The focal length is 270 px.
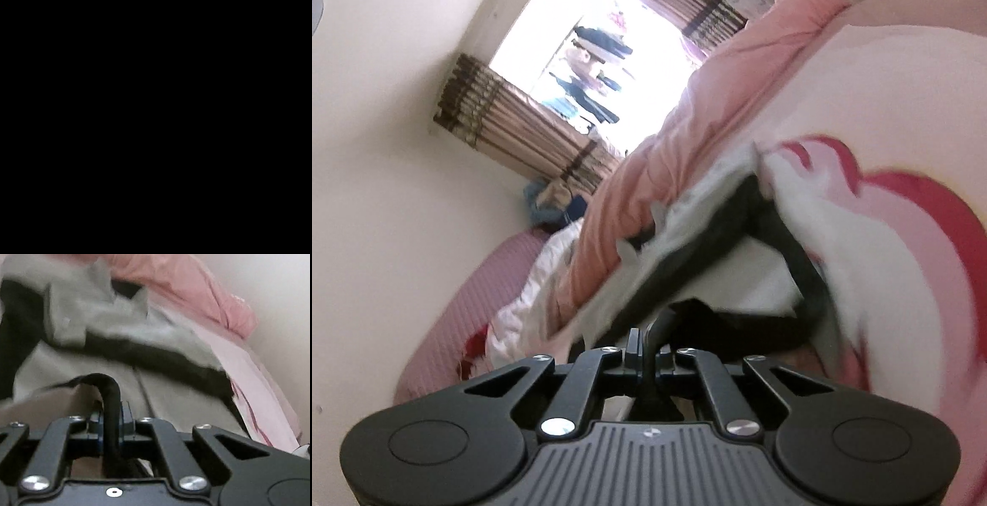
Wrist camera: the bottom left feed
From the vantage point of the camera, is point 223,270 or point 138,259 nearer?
point 138,259

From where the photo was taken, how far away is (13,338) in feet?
1.013

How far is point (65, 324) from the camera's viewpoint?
15.81 inches

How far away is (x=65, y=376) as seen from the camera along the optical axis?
1.061 ft

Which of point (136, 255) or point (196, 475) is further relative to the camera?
point (136, 255)

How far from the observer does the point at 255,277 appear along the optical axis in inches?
71.61

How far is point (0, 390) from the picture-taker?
25.7 centimetres

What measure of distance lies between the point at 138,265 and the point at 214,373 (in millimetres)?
482

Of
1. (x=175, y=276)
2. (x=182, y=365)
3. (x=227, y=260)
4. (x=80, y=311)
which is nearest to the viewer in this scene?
(x=80, y=311)

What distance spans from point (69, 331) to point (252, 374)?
752 mm

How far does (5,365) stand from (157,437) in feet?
0.861

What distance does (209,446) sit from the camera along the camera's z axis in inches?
3.32

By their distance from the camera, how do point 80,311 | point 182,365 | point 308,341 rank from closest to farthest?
point 80,311 < point 182,365 < point 308,341

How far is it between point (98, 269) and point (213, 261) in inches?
73.94

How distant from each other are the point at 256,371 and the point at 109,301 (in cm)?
68.8

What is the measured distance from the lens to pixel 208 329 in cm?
99.6

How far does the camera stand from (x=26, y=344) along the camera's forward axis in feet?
1.044

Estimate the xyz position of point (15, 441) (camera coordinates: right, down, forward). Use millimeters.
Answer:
(-45, 22, 79)

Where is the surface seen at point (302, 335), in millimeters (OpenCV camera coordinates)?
(951, -246, 1501)

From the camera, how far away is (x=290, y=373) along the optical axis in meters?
1.534

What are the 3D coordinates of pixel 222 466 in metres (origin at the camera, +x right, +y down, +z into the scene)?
(0.020, 0.026, 0.074)

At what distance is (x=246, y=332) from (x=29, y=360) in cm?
115.8

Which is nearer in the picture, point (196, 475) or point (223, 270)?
point (196, 475)
